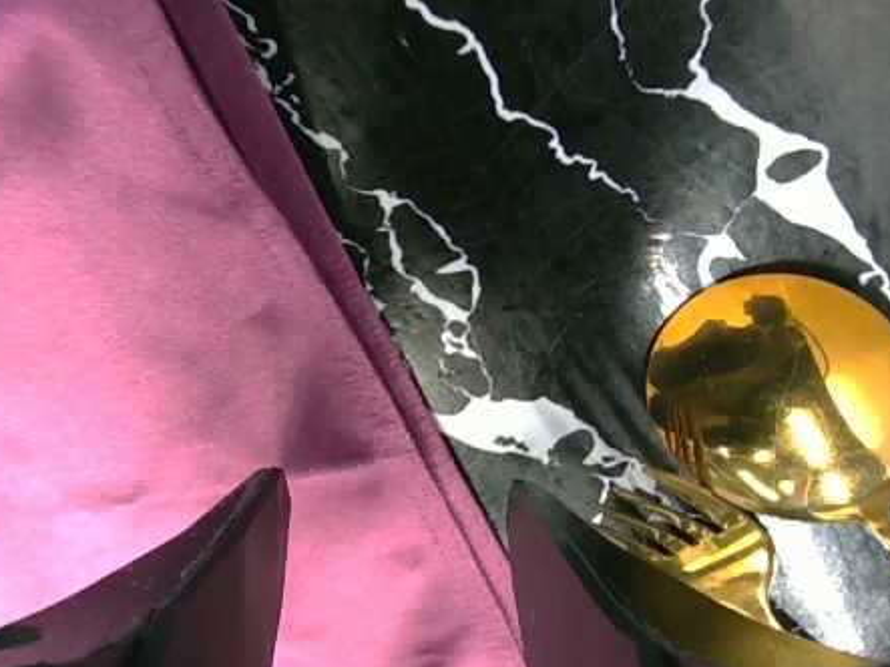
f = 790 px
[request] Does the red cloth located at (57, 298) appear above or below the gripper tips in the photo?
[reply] above
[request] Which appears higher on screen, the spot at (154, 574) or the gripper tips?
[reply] the gripper tips
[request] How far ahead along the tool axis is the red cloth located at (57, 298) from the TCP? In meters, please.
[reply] roughly 0.026 meters
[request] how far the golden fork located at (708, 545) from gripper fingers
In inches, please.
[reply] roughly 2.6 inches
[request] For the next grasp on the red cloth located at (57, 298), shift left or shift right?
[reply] left
